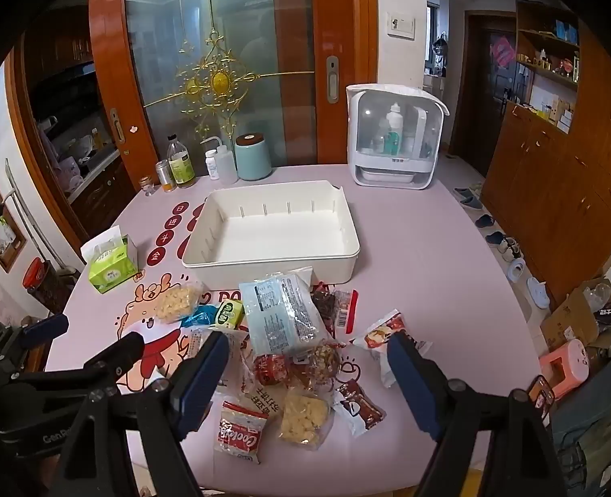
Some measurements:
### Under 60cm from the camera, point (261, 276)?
Yes.

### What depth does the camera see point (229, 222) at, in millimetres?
607mm.

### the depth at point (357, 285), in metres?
0.453m.

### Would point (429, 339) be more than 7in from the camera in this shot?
Yes.

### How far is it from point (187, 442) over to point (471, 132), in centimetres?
356.4cm.

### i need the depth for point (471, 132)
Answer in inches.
92.3in.

